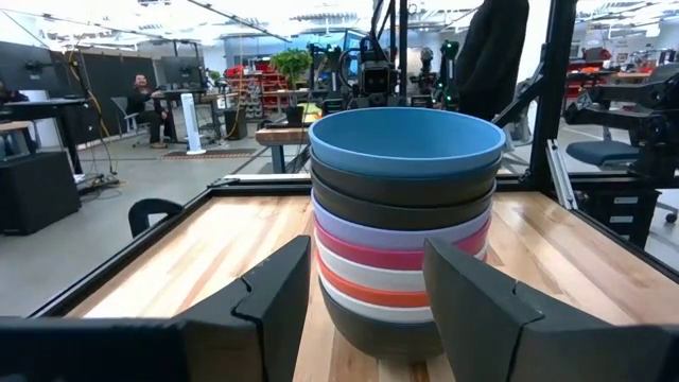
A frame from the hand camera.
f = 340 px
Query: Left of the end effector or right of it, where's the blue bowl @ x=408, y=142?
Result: Right.
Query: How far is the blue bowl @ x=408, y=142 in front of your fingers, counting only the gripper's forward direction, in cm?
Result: 23.6 centimeters.
